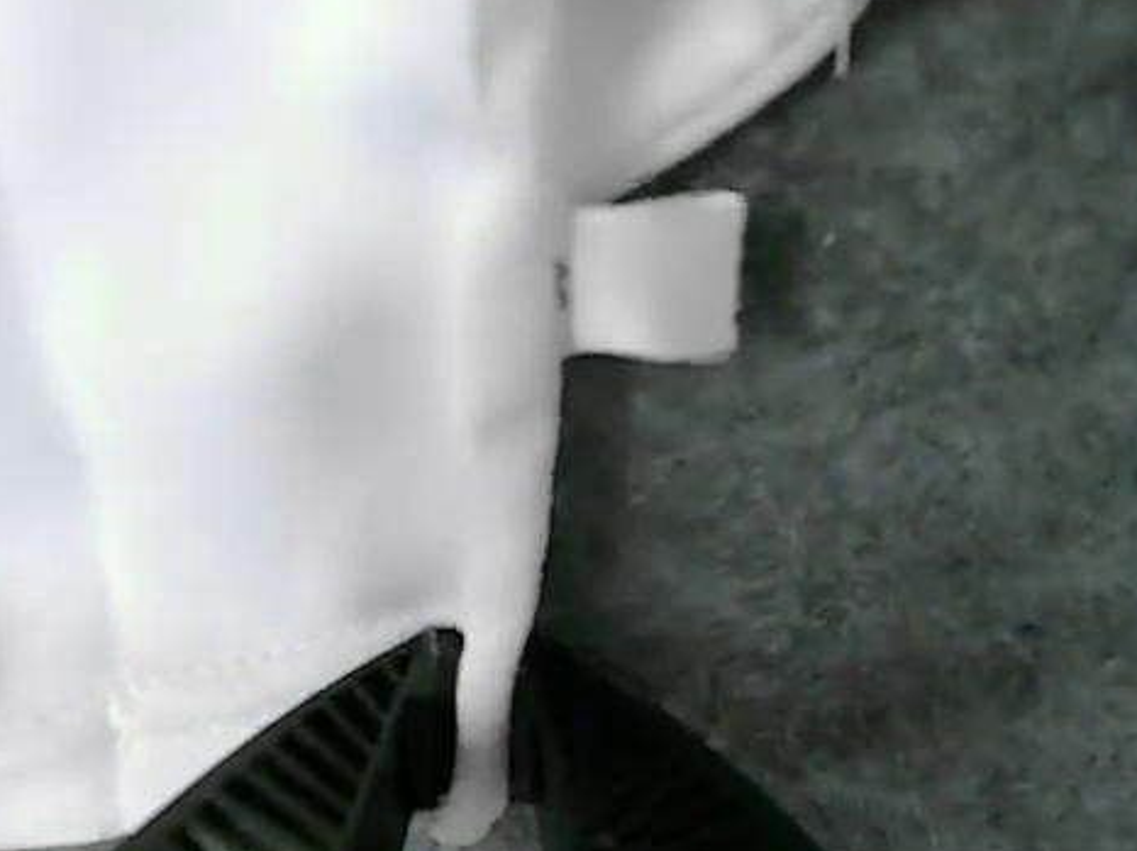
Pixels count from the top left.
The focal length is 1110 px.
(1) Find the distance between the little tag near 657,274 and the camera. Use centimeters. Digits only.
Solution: 11.1
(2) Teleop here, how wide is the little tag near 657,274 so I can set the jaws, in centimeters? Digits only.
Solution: 1.7
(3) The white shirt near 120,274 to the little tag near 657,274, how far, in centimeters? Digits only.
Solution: 5.4
